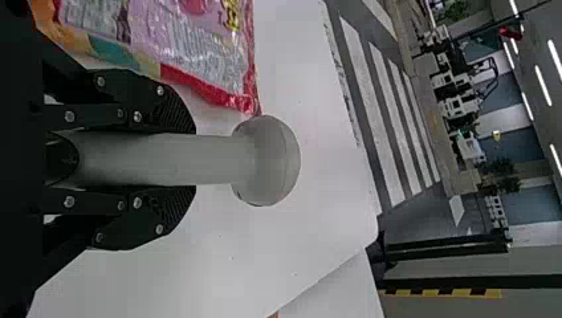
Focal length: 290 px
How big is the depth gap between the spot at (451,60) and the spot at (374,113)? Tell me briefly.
Something like 527 centimetres.

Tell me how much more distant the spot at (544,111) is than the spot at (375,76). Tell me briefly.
About 545 centimetres.

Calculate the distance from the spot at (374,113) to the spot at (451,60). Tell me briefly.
Roughly 703 centimetres.

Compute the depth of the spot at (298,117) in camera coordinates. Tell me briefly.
Estimated at 47 centimetres.

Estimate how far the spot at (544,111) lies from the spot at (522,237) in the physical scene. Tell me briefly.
They're about 616 centimetres apart.

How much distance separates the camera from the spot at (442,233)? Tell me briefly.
The camera is 457 centimetres from the spot at (442,233).

